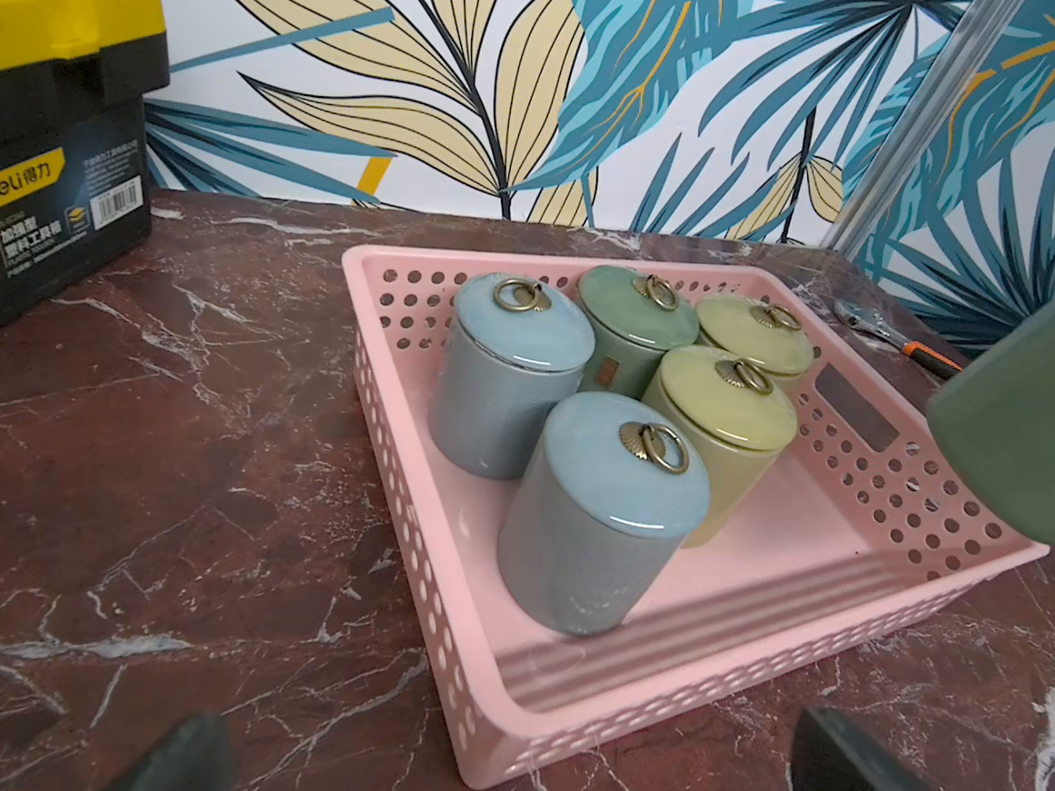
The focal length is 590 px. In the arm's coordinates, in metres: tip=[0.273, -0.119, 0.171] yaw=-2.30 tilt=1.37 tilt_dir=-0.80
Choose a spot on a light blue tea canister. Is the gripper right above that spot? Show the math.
Light blue tea canister: at (613, 495)
Going straight down, the gripper lands: below the picture
Error right in the picture ≈ 0.067 m
Error up in the picture ≈ 0.125 m
Picture right, in the arm's axes = (cos(yaw), sin(yaw)) = (cos(-2.30), sin(-2.30)) = (-0.666, -0.746)
Picture up, in the arm's axes = (-sin(yaw), cos(yaw)) = (0.746, -0.666)
Move = error right * picture right + error up * picture up = 0.067 * (-0.666, -0.746) + 0.125 * (0.746, -0.666) = (0.049, -0.133) m
New position = tip + move = (0.273, -0.119) + (0.049, -0.133) = (0.322, -0.252) m
Length of the move = sqrt(0.049^2 + (-0.133)^2) = 0.142 m
Lined up (within 0.02 m)? 0.142 >= 0.02, so no
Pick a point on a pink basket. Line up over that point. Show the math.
Pink basket: at (860, 539)
Going straight down, the gripper lands: below the picture
Error right in the picture ≈ 0.298 m
Error up in the picture ≈ 0.215 m
Picture right, in the arm's axes = (cos(yaw), sin(yaw)) = (cos(-2.30), sin(-2.30)) = (-0.666, -0.746)
Picture up, in the arm's axes = (-sin(yaw), cos(yaw)) = (0.746, -0.666)
Move = error right * picture right + error up * picture up = 0.298 * (-0.666, -0.746) + 0.215 * (0.746, -0.666) = (-0.038, -0.365) m
New position = tip + move = (0.273, -0.119) + (-0.038, -0.365) = (0.235, -0.484) m
Length of the move = sqrt((-0.038)^2 + (-0.365)^2) = 0.367 m
Lined up to begin with (within 0.02 m)? 0.367 >= 0.02, so no
